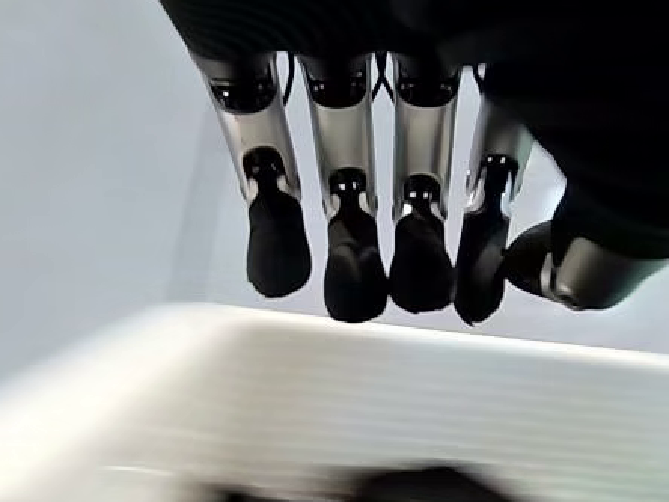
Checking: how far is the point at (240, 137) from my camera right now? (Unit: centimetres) That's 12.8 centimetres.
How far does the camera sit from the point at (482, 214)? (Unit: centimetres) About 13.2 centimetres.
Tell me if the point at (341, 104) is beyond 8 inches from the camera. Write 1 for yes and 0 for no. 0
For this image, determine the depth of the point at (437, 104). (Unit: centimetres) The point at (437, 104) sits about 12.2 centimetres away.
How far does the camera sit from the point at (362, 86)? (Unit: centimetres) Approximately 12.7 centimetres.
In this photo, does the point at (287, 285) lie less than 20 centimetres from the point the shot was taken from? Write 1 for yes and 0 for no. 1
